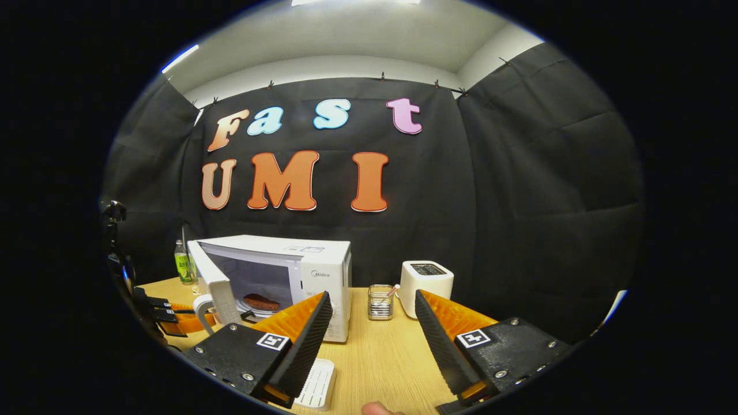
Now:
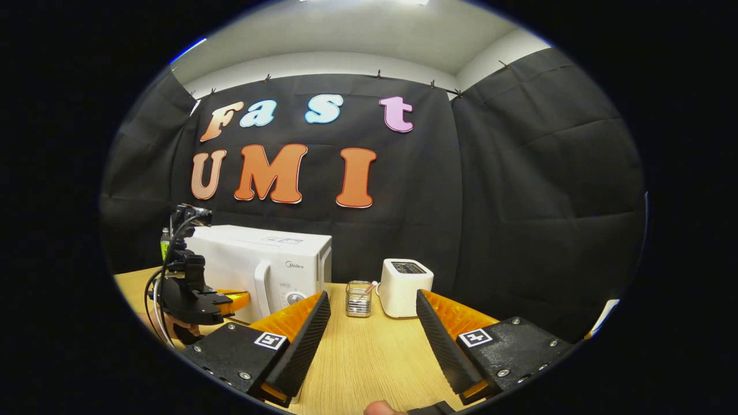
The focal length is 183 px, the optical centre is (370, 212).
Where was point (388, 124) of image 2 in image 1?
[397, 126]
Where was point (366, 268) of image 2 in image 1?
[387, 271]
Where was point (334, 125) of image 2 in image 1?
[343, 130]
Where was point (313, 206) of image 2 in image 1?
[328, 212]
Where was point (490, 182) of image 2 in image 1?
[501, 180]
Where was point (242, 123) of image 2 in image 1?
[249, 131]
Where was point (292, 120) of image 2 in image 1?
[300, 126]
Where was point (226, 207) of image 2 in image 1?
[240, 217]
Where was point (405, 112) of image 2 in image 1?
[412, 113]
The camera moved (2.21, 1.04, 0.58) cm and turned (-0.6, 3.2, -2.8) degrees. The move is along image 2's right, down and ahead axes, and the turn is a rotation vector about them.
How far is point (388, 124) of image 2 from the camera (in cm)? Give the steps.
Same point in image 1: (397, 126)
Lens distortion: too large to triangulate
Depth ≈ 79.1 cm
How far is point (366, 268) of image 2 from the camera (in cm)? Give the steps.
Same point in image 1: (387, 271)
Lens distortion: too large to triangulate
Depth ≈ 75.3 cm
